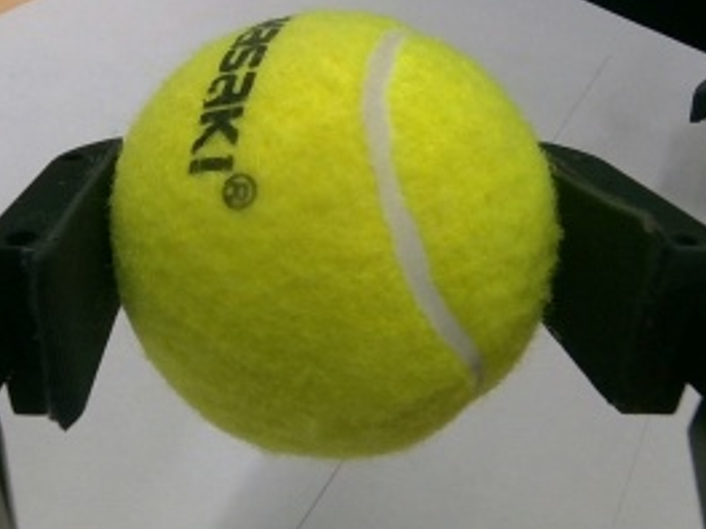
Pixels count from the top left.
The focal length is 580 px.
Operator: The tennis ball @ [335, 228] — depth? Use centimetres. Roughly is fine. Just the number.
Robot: 7
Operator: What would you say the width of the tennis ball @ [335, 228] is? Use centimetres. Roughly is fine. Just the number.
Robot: 7
